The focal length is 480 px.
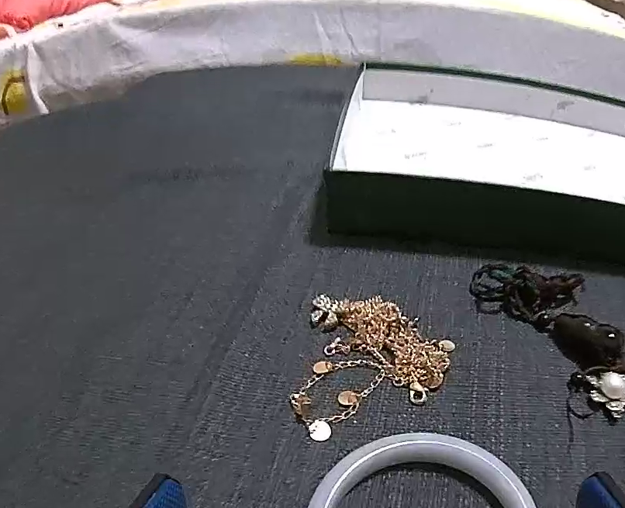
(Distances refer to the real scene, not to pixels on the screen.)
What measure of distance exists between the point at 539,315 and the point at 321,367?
9.3 cm

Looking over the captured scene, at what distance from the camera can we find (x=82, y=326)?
7.62 inches

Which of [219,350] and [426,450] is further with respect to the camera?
[219,350]

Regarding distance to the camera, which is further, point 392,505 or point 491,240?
point 491,240

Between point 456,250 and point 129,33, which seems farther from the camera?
point 129,33

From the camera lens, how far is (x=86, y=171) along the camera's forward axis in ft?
1.043

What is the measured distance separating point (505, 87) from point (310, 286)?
27.4cm

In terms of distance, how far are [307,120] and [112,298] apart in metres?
0.212

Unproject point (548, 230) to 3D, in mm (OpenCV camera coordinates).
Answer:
(112, -15, 210)

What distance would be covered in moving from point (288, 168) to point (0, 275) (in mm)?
184

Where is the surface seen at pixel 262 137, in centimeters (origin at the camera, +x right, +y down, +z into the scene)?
(-3.7, -8.4, 33.5)

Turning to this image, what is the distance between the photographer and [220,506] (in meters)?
0.128

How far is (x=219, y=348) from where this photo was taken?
0.179 meters

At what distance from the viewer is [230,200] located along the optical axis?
10.51 inches

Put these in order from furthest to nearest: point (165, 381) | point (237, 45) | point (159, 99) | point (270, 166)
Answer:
point (237, 45), point (159, 99), point (270, 166), point (165, 381)

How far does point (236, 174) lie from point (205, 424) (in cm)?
17.7

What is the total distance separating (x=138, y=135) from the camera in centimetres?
36.4

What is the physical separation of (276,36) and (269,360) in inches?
21.43

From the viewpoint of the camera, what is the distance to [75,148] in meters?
0.359

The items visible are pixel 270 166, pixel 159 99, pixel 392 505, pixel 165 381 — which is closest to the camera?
pixel 392 505

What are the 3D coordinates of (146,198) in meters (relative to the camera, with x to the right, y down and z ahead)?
(-0.101, -0.036, 0.278)

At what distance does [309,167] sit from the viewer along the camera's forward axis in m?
0.294

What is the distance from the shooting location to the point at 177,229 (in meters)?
0.247
